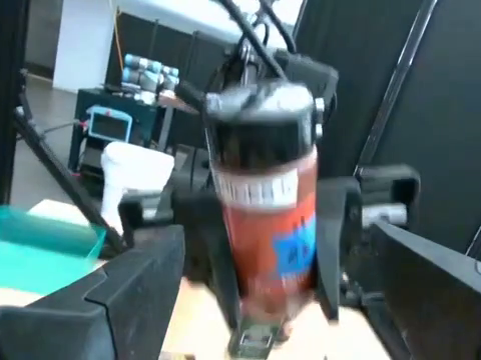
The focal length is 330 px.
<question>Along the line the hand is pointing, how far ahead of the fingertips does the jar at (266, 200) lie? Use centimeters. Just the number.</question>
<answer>2.3</answer>
